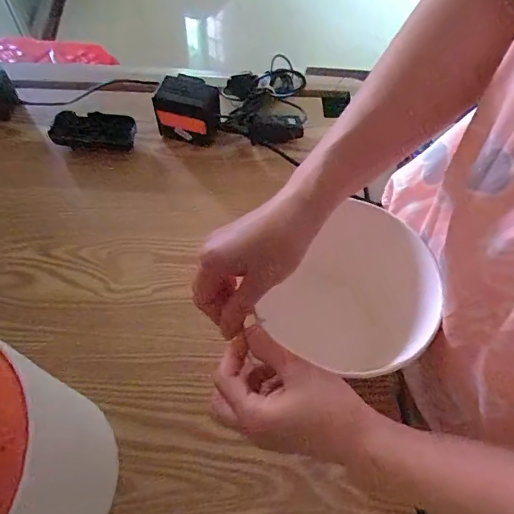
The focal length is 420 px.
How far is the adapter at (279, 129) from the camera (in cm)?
59.6
